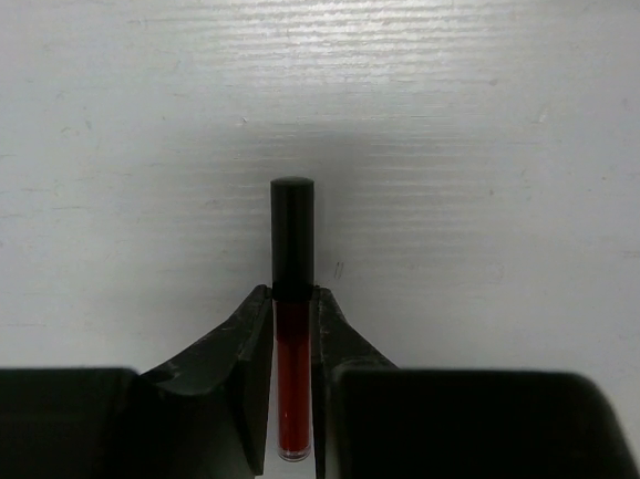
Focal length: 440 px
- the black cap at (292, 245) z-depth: 130 mm
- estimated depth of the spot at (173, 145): 143 mm
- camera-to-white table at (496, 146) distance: 142 mm
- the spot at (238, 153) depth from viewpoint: 143 mm
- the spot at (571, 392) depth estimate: 33 mm
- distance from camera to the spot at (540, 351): 164 mm
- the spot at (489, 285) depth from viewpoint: 156 mm
